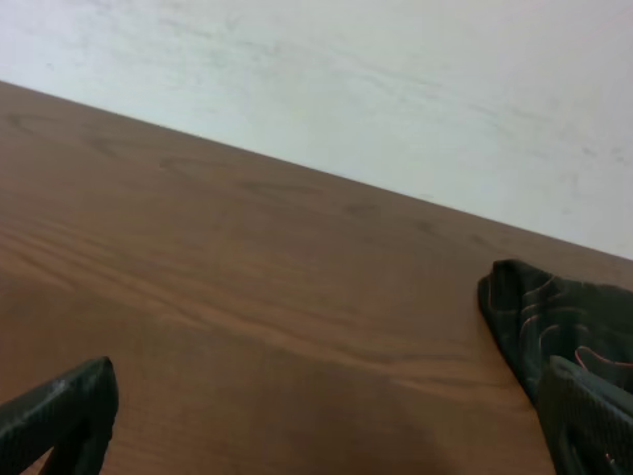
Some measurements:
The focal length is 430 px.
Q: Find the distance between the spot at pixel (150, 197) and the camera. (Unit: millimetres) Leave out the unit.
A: 458
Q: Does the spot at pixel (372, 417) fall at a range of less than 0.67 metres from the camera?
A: Yes.
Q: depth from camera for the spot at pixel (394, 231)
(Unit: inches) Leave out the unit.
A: 20.5
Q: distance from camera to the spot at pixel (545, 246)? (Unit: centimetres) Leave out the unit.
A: 58.6
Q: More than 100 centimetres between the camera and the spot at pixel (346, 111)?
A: No.
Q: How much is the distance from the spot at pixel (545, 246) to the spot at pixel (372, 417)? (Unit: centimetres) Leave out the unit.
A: 42.1
